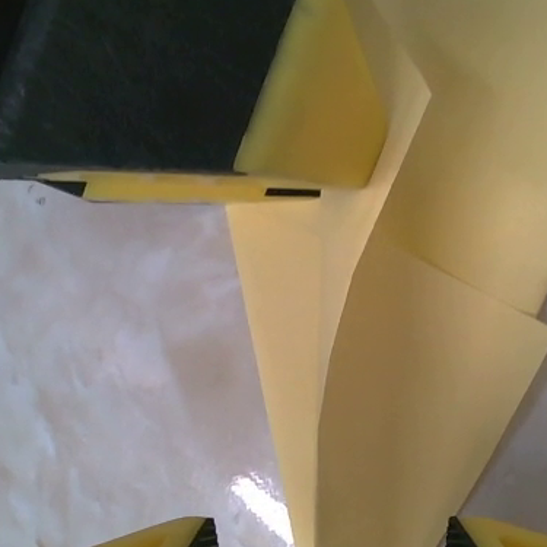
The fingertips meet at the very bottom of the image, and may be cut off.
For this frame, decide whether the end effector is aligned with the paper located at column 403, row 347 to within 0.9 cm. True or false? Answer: false
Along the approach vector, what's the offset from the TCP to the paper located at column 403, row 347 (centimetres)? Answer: 4.9 cm
